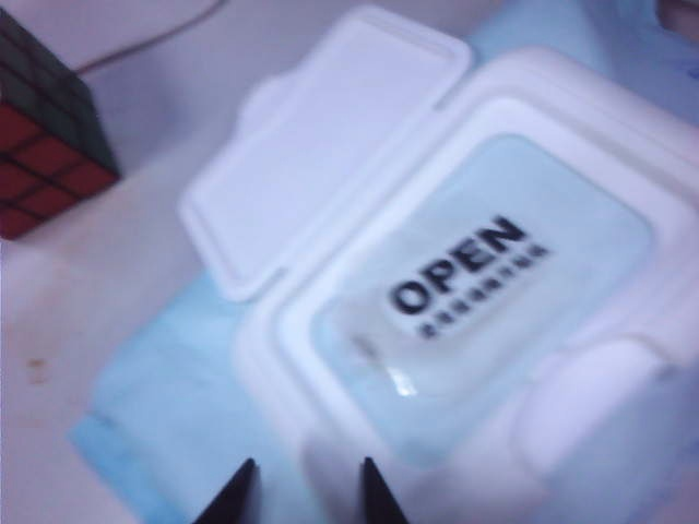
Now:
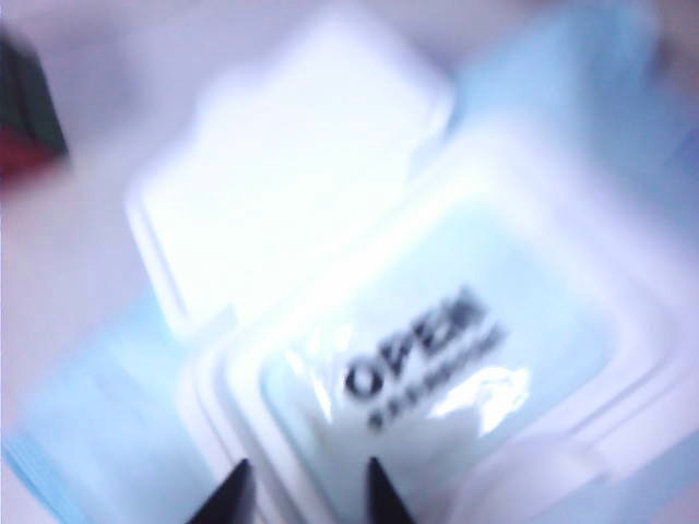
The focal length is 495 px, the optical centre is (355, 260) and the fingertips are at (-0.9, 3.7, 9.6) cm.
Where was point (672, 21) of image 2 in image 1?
out of view
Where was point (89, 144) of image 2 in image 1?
[141, 158]
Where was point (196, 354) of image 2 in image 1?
[250, 313]
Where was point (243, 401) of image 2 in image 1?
[294, 347]
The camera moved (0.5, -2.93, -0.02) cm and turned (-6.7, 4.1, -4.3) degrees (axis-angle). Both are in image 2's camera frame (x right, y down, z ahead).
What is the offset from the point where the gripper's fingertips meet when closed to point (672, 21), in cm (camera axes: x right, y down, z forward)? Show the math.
Match in image 1: out of view, so can't triangulate
Depth ≈ 15.6 cm
Right of the camera = (x - centre x) · depth / focal length = (672 - 355) · 15.6 / 495 = 10.0 cm
Down from the camera = (y - centre y) · depth / focal length = (21 - 260) · 15.6 / 495 = -7.5 cm
From the fingertips = (right, down, depth) - fingertips = (10.0, -7.5, 15.6) - (-0.9, 3.7, 9.6) = (10.9, -11.2, 6.0) cm
If I closed now, would that point be between the fingertips? no
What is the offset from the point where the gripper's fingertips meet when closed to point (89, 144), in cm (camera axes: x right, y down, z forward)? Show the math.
Match in image 1: (141, 158)
Lens distortion: small
Corrected for the turn = (141, 158) rotated by (6.7, -4.1, 4.3) degrees = (100, 73)
Parallax in y = 73 - 144 = -71 px
Pixels from centre = 73 - 260 = -187 px
Depth = (focal length · move down - pixels from centre · move ahead) / parallax = (495 · (-2.93) - (-187) · (-0.02)) / (-71) = (-1450.35 - 3.74) / (-71) = -1454.09 / (-71) = 20.5 cm
Right of the camera = (x - centre x) · depth / focal length = (89 - 355) · 20.5 / 495 = -11.0 cm
Down from the camera = (y - centre y) · depth / focal length = (144 - 260) · 20.5 / 495 = -4.8 cm
From the fingertips = (right, down, depth) - fingertips = (-11.0, -4.8, 20.5) - (-0.9, 3.7, 9.6) = (-10.1, -8.5, 10.9) cm
If I closed now, would that point be between the fingertips? no
